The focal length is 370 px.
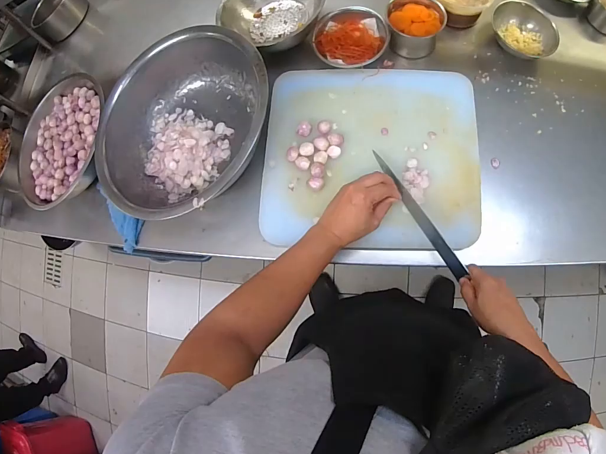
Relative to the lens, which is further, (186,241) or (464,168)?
(186,241)

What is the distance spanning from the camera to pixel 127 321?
162.3cm

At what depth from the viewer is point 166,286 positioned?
1.612 m

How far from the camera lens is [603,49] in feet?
1.929

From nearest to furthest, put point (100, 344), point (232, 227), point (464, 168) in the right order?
point (464, 168)
point (232, 227)
point (100, 344)

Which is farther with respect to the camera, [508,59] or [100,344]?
[100,344]

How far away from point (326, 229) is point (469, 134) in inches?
12.42

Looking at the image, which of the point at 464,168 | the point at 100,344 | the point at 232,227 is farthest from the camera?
the point at 100,344

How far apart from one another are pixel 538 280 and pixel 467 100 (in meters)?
1.078

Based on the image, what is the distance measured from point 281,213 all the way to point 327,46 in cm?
34.6

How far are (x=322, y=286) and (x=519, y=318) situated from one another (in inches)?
40.83

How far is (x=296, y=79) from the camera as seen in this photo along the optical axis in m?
0.663

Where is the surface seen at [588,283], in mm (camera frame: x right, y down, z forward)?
(1247, 284, 1243)

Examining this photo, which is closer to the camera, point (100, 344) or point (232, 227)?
point (232, 227)

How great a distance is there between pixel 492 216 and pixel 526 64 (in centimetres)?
36.1

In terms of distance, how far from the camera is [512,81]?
61.7 centimetres

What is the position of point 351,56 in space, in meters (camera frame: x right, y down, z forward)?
(0.087, -0.338, 0.662)

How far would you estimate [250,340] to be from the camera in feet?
1.422

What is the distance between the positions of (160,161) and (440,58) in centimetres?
61.7

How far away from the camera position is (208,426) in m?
0.213

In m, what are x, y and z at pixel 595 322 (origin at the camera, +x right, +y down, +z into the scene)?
(1.281, 0.468, 1.211)

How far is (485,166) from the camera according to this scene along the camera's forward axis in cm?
60.8

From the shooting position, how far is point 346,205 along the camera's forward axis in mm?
539
